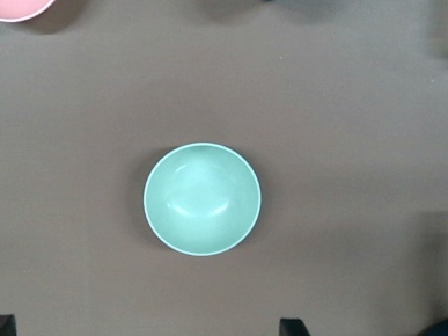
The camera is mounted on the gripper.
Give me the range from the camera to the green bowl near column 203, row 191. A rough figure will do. 56 centimeters.
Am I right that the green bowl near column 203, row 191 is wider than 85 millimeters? Yep.
